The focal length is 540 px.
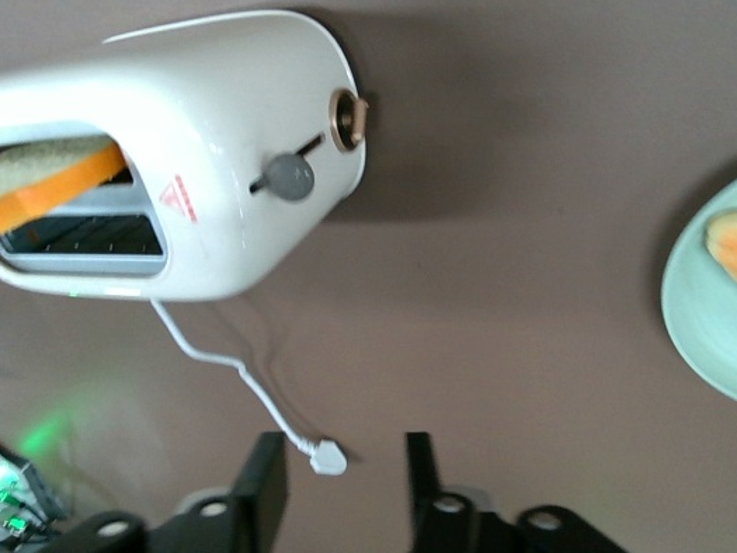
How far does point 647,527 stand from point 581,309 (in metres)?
0.244

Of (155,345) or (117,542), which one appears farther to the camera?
(155,345)

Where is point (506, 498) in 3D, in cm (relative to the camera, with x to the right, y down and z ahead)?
(13.5, 21.9, 53.2)

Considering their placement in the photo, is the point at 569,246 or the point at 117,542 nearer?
the point at 117,542

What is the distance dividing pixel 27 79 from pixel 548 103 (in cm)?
28.1

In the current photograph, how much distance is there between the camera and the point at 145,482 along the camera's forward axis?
0.786 m

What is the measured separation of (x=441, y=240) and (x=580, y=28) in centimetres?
16.9

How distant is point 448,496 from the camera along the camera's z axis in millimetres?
112

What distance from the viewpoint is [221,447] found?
0.663m

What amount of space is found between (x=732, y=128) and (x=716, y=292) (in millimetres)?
104

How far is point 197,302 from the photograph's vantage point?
536mm

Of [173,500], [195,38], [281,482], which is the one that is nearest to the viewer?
[281,482]

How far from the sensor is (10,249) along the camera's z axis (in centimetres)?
33.6

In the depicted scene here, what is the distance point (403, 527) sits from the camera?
0.616m

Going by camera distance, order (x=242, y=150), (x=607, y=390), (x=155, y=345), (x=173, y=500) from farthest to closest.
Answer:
1. (x=173, y=500)
2. (x=155, y=345)
3. (x=607, y=390)
4. (x=242, y=150)

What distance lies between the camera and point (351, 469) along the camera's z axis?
59.2 centimetres

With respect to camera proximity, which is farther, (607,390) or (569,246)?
(607,390)

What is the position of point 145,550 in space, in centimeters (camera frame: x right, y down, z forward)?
(-4.2, 5.2, 10.3)

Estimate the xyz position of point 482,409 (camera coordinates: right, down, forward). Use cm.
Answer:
(10.1, 11.7, 48.0)

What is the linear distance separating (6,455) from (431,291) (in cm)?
85.8

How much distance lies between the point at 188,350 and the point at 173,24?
317 millimetres

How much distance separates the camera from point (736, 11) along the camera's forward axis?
10.60 inches

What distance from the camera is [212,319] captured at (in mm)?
544
